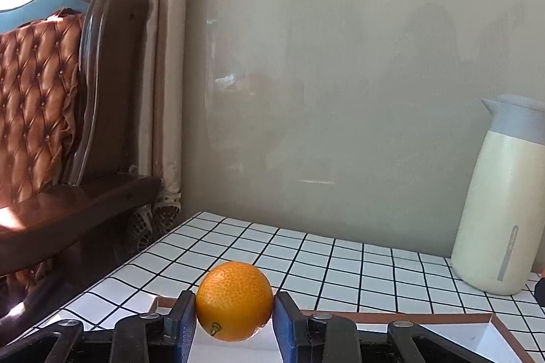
the orange fruit at pixel x=234, y=301 est. width (mm): 32
distance from camera to the cream thermos jug (mm): 380
the cream thermos jug at pixel x=505, y=210 → the orange fruit at pixel x=234, y=301 length (mm): 424
